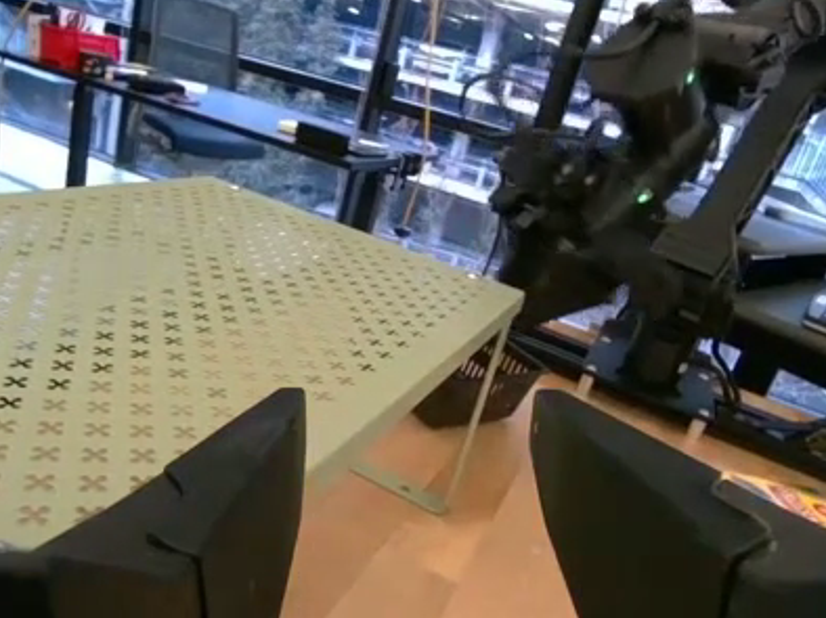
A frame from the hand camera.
Distance from the claw tips to the black basket at pixel (443, 411) is estimated at 0.44 m.
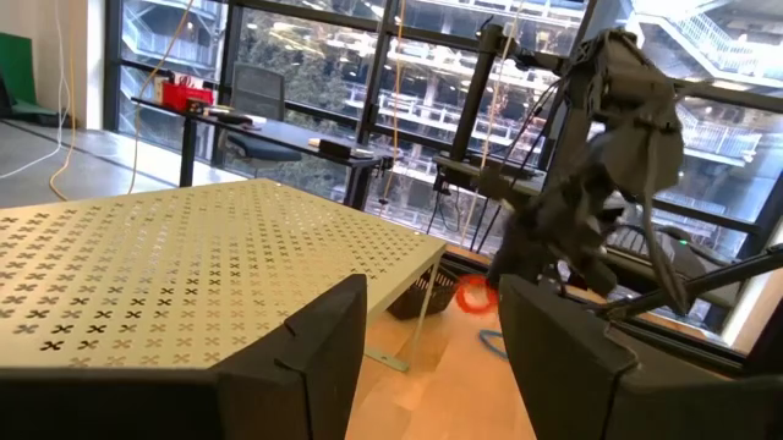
Distance from the claw tips to the black basket at pixel (406, 307) is estimated at 0.44 m.
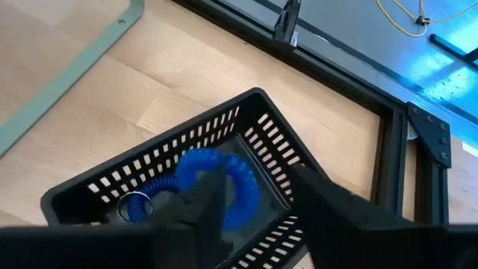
Distance from the claw tips to the black basket at pixel (243, 127) is estimated at 0.11 m.
